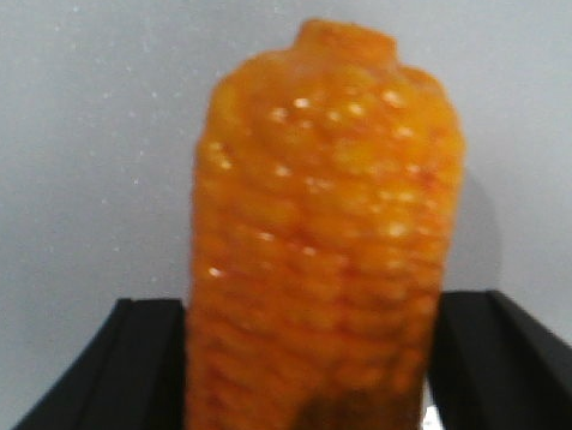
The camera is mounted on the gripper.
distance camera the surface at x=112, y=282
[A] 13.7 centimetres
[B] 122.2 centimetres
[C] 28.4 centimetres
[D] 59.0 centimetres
[A]
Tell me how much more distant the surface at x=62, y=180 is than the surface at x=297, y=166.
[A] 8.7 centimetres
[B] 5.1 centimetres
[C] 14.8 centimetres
[B]
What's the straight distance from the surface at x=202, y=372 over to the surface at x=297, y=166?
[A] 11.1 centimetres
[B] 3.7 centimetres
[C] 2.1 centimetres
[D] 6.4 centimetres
[B]
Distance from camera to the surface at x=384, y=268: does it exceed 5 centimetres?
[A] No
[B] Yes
[B]
